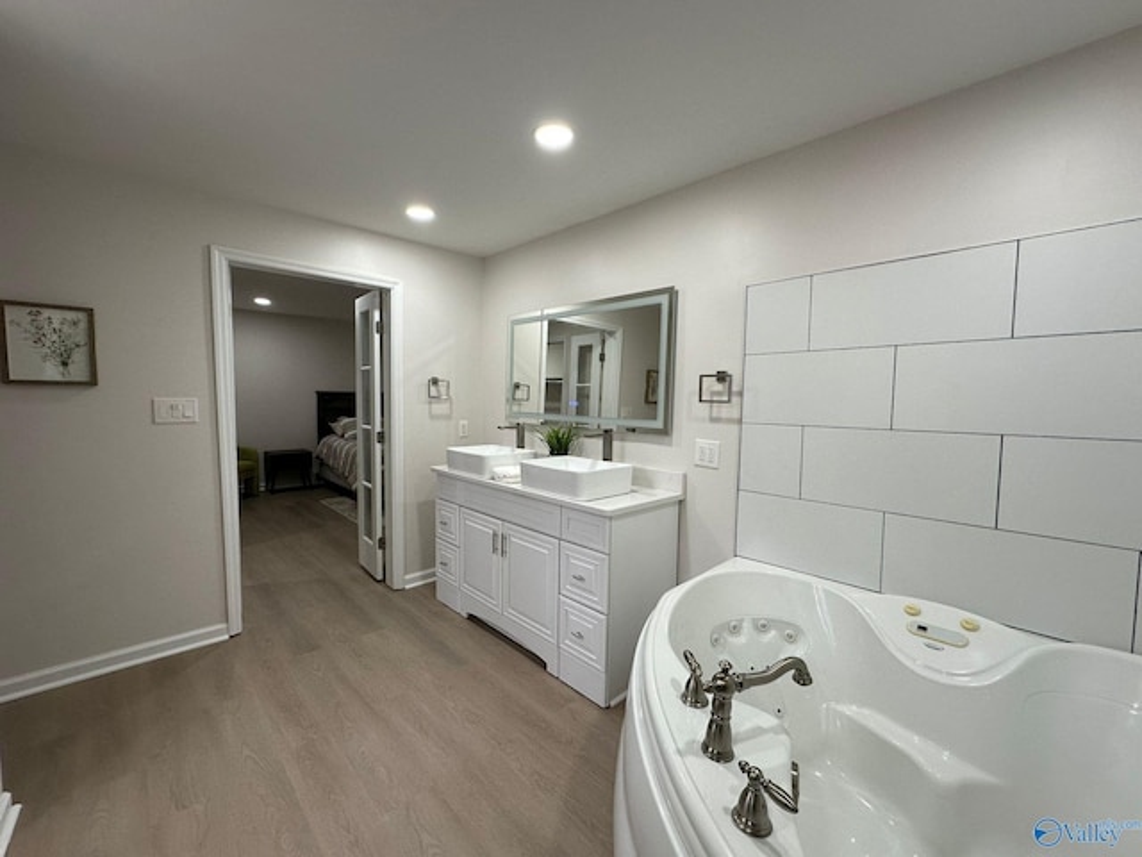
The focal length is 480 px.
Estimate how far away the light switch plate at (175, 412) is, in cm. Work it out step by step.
Endpoints: (151, 411), (198, 411)
Real size ≈ 22.9 cm
Size in pixels = 198 − 151 = 47 px
Distance from the camera = focal length × real size ÷ size in pixels = 480 × 22.9 ÷ 47 = 233.9 cm
